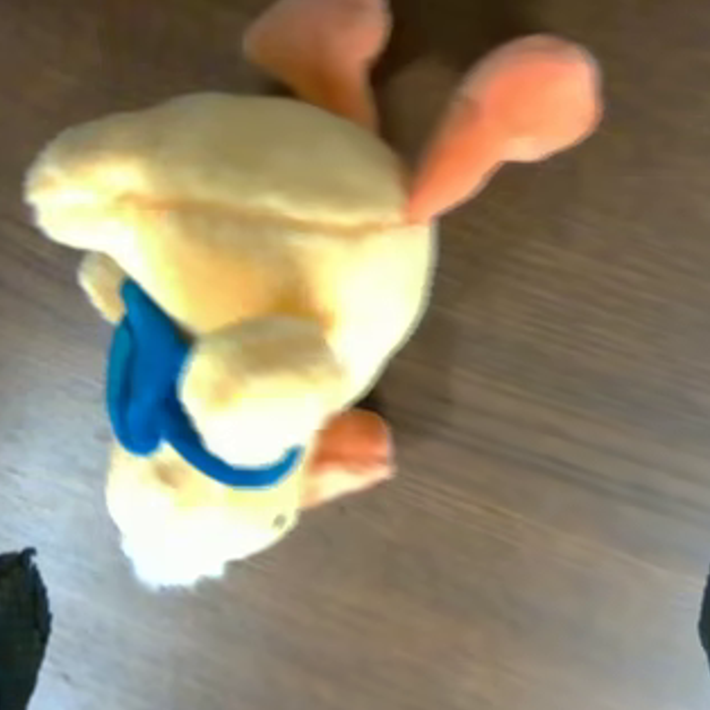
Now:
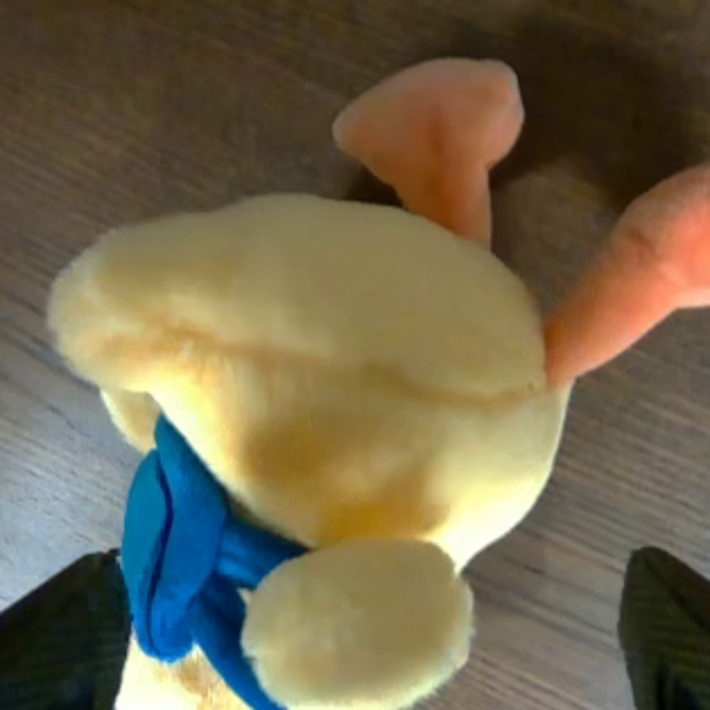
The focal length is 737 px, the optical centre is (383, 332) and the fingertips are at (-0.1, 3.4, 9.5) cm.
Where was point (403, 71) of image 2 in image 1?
out of view
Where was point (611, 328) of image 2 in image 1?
[452, 174]
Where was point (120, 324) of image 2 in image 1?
[78, 194]
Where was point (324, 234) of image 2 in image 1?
[228, 117]
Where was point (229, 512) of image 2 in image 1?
[175, 333]
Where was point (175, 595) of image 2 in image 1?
[141, 400]
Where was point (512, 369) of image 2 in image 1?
[372, 207]
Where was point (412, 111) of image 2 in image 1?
[300, 22]
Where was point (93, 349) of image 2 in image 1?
[59, 215]
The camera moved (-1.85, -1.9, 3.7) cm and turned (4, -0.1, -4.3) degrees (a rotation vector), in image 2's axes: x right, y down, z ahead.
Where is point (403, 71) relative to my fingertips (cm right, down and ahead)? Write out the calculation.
Match in image 1: out of view, so can't triangulate
Depth by eye: about 13.4 cm
Right of the camera = (x - centre x) * depth / focal length = (403 - 383) * 13.4 / 737 = 0.4 cm
Down from the camera = (y - centre y) * depth / focal length = (71 - 332) * 13.4 / 737 = -4.7 cm
Offset = (right, down, depth) - fingertips = (0.4, -4.7, 13.4) - (-0.1, 3.4, 9.5) = (0.5, -8.1, 3.9) cm
Between the fingers? no
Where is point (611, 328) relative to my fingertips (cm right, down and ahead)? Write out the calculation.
Match in image 1: (452, 174)
Lens distortion: small
With the camera's turn undone = (452, 174) rotated by (-4, 0.1, 4.3) degrees = (462, 233)
Disparity in x = 462 - 611 = -149 px
Pixels from centre = 462 - 383 = 79 px
Depth = (focal length * move right - pixels from centre * move ahead) / disparity = (737 * (-1.85) - 79 * 3.7) / (-149) = (-1363.45 - 292.3) / (-149) = -1655.75 / (-149) = 11.1 cm
Right of the camera = (x - centre x) * depth / focal length = (611 - 383) * 11.1 / 737 = 3.4 cm
Down from the camera = (y - centre y) * depth / focal length = (328 - 332) * 11.1 / 737 = -0.1 cm
Offset = (right, down, depth) - fingertips = (3.4, -0.1, 11.1) - (-0.1, 3.4, 9.5) = (3.5, -3.5, 1.6) cm
Between the fingers? no
